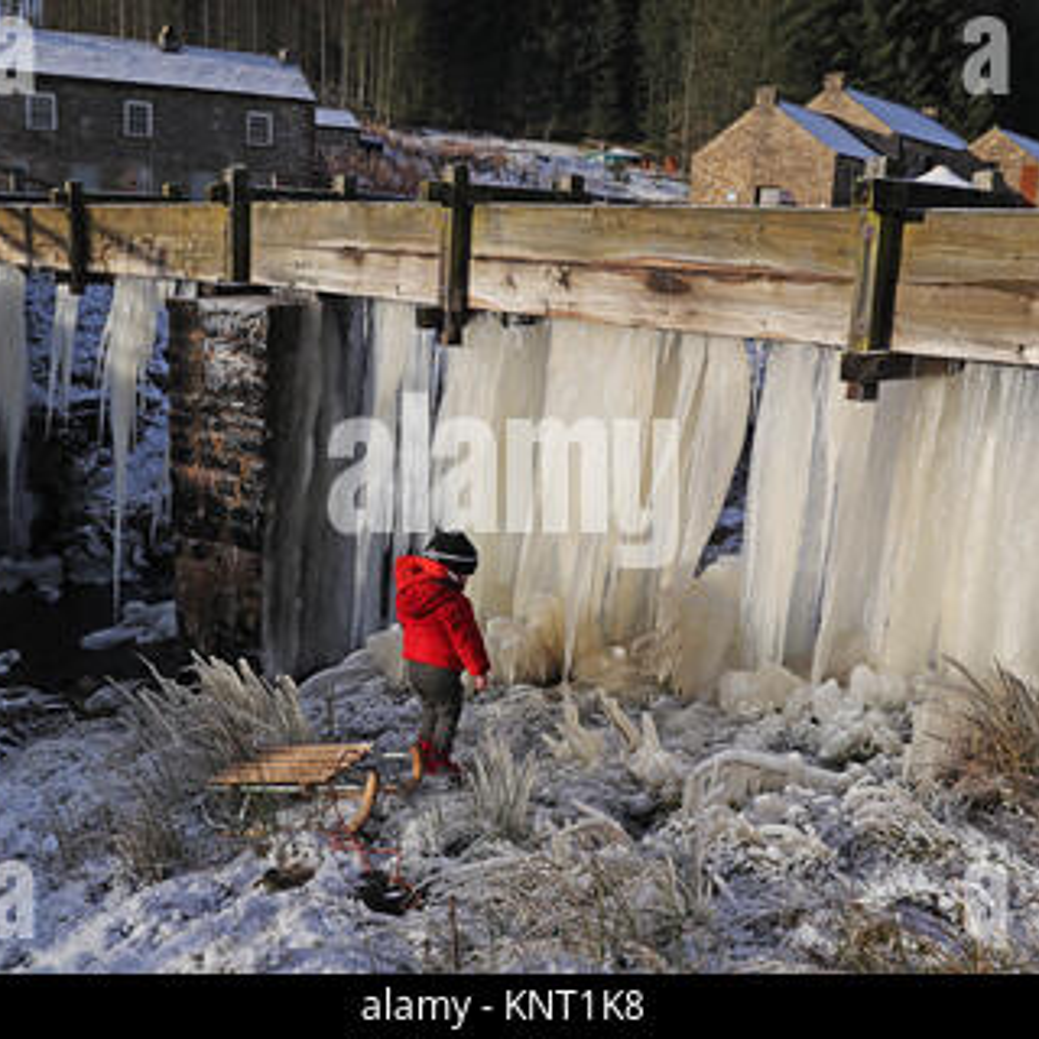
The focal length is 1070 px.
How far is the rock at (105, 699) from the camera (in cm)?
875.8
